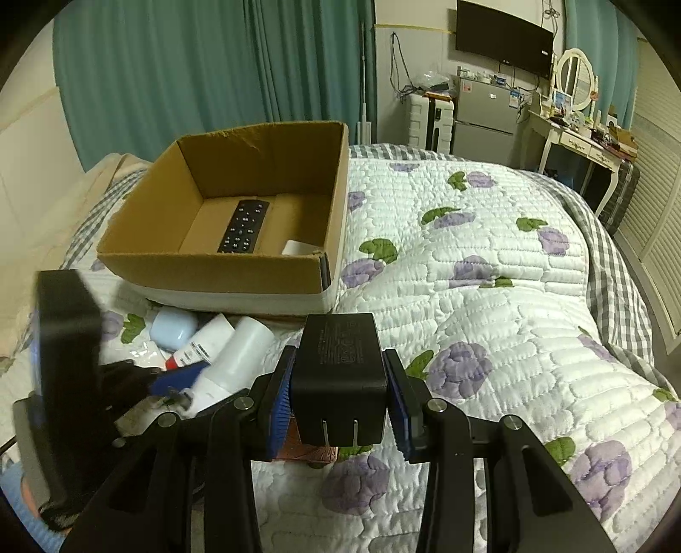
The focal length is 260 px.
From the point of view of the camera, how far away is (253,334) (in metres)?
0.206

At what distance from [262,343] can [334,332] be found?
0.353 feet

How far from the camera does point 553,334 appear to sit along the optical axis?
14.0 centimetres

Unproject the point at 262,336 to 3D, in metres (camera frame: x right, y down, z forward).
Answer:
(-0.064, 0.042, 0.209)

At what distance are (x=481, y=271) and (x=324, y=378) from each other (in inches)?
7.23

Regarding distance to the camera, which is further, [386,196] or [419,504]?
[386,196]

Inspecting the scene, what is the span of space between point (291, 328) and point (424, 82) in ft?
5.426

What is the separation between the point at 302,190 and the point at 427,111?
4.526ft

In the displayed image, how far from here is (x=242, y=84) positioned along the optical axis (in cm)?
139.7

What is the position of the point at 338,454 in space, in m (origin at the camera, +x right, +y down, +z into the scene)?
(-0.001, 0.114, 0.152)

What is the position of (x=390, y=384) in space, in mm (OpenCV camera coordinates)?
(19, 36, 91)

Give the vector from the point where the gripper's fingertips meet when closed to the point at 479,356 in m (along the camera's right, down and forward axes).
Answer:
(0.090, 0.010, 0.022)

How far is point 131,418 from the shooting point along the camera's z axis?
0.162m

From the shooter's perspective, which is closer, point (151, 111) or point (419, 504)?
point (419, 504)

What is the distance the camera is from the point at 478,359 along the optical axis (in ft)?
0.489

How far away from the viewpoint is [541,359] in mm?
124

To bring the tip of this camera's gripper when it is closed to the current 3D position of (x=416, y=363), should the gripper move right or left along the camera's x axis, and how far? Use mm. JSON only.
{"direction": "right", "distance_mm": 54}

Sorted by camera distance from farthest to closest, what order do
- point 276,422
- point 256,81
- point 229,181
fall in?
point 256,81, point 229,181, point 276,422

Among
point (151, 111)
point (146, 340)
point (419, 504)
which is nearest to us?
point (419, 504)

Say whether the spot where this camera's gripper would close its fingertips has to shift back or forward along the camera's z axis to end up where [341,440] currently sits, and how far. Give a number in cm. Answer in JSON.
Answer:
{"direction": "back", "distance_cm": 2.9}

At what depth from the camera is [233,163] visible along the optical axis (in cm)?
28.8

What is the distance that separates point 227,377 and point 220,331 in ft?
0.155

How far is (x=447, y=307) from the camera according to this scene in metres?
0.206

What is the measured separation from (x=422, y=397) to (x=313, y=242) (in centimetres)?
23.3

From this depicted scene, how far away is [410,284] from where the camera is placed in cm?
21.8

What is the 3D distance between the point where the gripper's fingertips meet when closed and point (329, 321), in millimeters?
20

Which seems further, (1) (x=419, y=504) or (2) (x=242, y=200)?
(2) (x=242, y=200)
